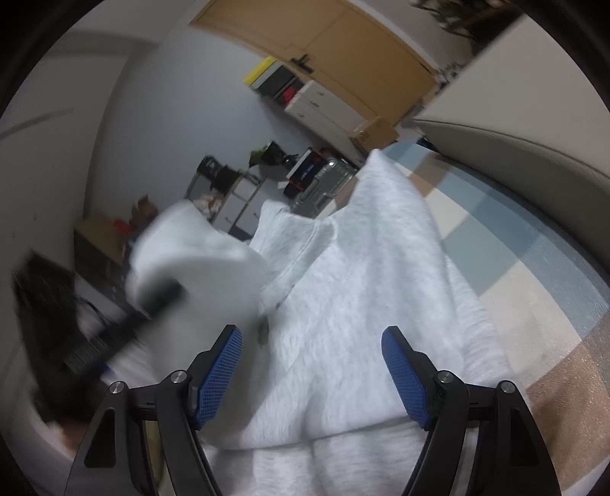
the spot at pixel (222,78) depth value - 1.4m
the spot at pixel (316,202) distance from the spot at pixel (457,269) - 1.2m
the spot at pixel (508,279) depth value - 0.1m
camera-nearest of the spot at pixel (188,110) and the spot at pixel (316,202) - The spot at pixel (316,202)
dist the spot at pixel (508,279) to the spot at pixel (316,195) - 1.3m
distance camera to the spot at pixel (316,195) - 1.3m
